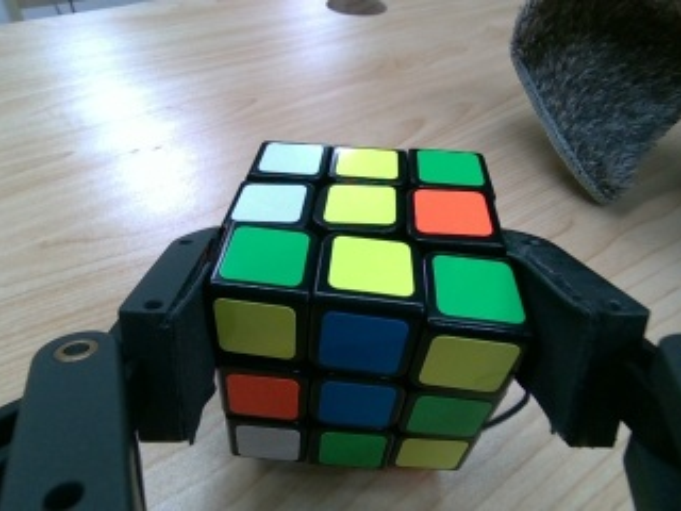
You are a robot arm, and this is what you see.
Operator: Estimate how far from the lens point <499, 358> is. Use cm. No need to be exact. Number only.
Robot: 8
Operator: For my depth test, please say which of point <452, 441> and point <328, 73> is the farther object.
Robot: point <328, 73>
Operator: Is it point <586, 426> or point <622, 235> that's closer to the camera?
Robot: point <586, 426>
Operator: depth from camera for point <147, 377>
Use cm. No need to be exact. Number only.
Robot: 7
